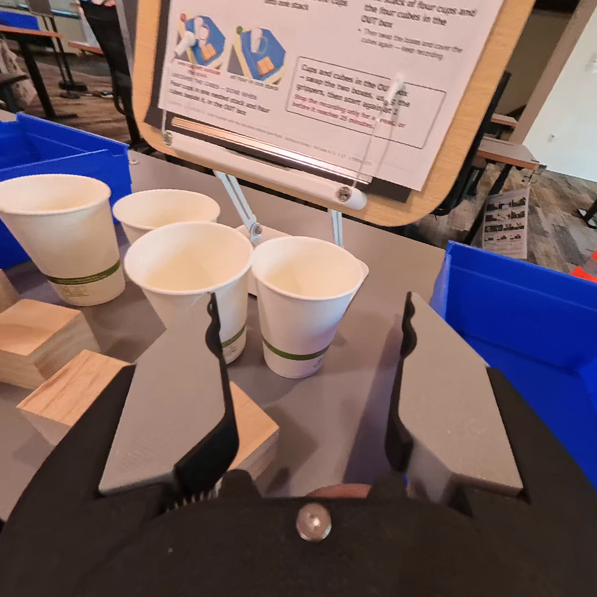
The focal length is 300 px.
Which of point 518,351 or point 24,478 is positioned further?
point 518,351

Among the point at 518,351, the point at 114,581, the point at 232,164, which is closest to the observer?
the point at 114,581

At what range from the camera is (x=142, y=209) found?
30.6 cm

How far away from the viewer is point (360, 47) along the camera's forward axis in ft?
0.803

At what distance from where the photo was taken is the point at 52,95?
4464mm

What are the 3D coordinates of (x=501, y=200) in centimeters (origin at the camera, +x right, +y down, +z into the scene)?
(137.2, -65.0, 197.1)

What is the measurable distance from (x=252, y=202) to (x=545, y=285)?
49.2 cm

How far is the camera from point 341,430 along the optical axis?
0.242 metres

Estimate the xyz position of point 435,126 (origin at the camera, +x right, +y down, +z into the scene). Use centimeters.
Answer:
(10.6, -13.0, 23.2)

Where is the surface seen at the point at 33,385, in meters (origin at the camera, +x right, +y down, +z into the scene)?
(-0.209, 0.070, 0.239)

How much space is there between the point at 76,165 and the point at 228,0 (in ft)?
0.829

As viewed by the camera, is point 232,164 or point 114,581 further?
point 232,164

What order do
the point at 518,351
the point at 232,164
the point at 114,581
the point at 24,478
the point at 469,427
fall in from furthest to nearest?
the point at 518,351 > the point at 232,164 > the point at 24,478 > the point at 469,427 > the point at 114,581

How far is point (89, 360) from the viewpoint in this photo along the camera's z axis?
0.214 metres

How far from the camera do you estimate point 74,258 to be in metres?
0.289

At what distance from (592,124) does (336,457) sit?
23.381 feet

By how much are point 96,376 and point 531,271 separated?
1.316 ft

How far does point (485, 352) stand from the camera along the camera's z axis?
0.334 meters

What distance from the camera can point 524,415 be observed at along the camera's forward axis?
0.069 metres

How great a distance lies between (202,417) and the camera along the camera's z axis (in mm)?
71

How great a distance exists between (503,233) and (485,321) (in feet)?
6.702

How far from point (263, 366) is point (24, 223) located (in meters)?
0.230

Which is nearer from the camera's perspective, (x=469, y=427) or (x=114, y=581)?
(x=114, y=581)
